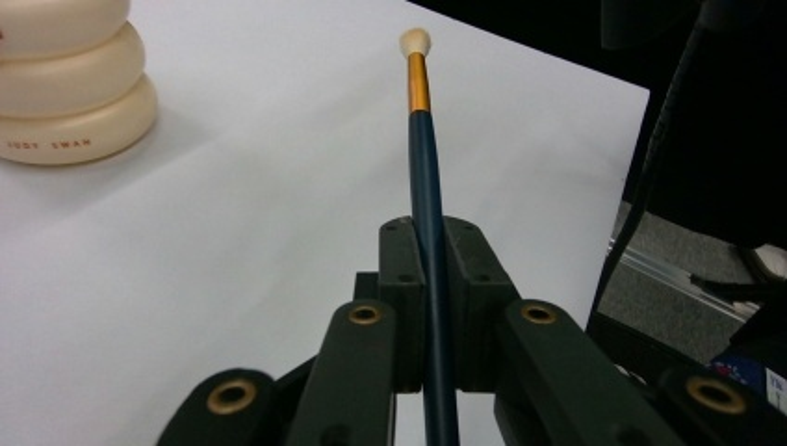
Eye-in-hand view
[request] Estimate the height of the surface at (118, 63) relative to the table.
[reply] 0.057 m
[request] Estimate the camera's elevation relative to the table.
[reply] 0.183 m
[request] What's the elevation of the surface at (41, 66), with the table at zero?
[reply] 0.064 m
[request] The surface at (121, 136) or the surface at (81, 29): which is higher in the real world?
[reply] the surface at (81, 29)
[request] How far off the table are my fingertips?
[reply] 0.098 m
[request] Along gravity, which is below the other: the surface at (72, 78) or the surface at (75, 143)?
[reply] the surface at (75, 143)
